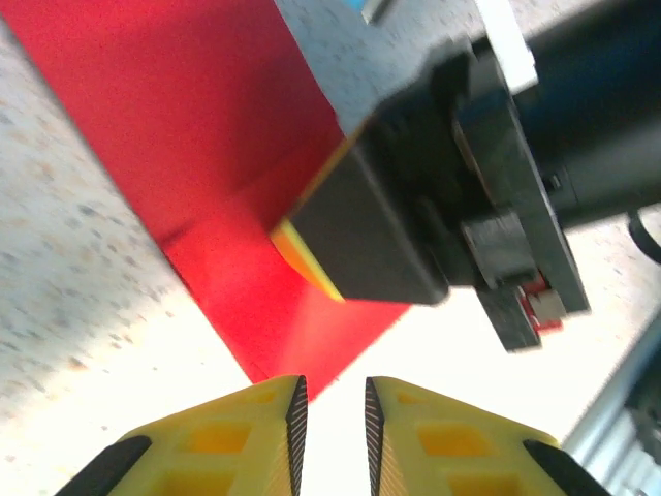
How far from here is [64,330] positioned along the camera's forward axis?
0.437 feet

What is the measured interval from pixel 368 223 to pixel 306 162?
2.67 inches

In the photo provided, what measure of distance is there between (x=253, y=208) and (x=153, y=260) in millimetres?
43

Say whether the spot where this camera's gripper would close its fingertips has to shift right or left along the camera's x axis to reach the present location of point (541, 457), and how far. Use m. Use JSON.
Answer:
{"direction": "right", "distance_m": 0.030}

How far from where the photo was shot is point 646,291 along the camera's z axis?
313 mm

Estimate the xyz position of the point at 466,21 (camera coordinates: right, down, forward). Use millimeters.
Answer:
(76, -127, 223)

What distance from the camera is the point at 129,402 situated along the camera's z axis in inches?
5.60

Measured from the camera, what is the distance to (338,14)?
184 millimetres

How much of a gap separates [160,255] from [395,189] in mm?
90

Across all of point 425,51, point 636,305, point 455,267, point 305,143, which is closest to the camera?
point 455,267

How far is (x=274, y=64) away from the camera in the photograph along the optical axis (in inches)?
6.65

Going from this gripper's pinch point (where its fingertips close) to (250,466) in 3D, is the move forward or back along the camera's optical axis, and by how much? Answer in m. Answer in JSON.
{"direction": "back", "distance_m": 0.037}

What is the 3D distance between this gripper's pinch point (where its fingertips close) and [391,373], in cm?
11.1

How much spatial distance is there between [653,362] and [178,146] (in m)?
0.38

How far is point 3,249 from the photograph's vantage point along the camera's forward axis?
126 mm

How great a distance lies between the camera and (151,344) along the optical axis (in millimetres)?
146

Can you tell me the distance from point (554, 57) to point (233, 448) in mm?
110

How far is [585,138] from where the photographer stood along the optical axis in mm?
91

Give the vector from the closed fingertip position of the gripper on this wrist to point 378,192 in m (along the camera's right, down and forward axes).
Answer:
(0.012, -0.049, 0.019)

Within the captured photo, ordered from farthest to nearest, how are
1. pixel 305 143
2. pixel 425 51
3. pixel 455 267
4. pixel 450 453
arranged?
pixel 425 51
pixel 305 143
pixel 455 267
pixel 450 453

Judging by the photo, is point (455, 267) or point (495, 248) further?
point (455, 267)

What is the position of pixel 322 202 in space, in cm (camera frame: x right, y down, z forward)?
(-0.2, -1.4, 12.0)

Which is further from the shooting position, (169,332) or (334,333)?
(334,333)

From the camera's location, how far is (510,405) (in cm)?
23.7

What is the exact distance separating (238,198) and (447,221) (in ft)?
0.28

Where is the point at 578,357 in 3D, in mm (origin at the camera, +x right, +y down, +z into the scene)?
(168, 74, 270)

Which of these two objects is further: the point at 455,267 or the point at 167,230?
the point at 167,230
